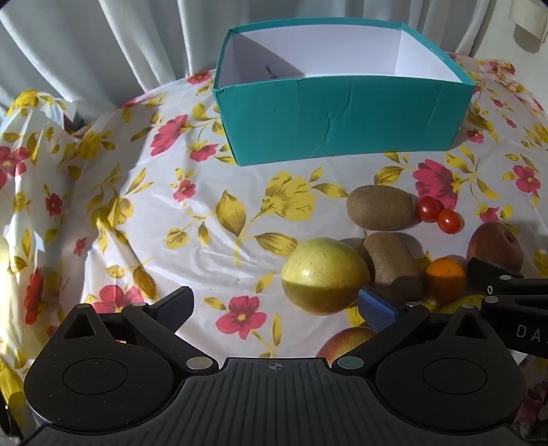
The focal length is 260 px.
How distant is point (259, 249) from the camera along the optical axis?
0.805 feet

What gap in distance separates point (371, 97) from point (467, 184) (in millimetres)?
171

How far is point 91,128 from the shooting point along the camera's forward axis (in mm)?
360

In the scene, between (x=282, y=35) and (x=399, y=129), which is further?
(x=282, y=35)

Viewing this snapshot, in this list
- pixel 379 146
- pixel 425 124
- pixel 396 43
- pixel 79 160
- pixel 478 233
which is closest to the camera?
pixel 478 233

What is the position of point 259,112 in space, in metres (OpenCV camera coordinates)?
(-0.014, -0.107, 0.225)

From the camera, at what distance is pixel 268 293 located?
22.4cm

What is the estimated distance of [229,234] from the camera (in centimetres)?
25.6

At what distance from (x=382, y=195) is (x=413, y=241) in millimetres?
60

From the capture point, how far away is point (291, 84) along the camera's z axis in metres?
0.197

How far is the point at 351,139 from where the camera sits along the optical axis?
260mm

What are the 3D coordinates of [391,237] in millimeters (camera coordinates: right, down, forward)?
(99, 10, 200)

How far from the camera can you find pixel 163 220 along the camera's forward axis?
27.5 centimetres

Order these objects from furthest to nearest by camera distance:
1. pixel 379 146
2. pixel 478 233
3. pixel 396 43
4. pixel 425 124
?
pixel 396 43 > pixel 379 146 > pixel 425 124 > pixel 478 233

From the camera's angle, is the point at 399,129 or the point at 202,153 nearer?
the point at 399,129

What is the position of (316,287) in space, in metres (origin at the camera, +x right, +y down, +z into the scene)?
(0.030, 0.043, 0.175)

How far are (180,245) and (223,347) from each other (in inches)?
4.51

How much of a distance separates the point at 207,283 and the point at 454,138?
1.111 feet

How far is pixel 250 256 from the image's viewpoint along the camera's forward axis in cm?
24.3

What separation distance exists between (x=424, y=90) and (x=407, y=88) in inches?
0.82

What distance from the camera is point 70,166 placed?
330mm

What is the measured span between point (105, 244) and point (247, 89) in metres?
0.241

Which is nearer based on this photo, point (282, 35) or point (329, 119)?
point (329, 119)
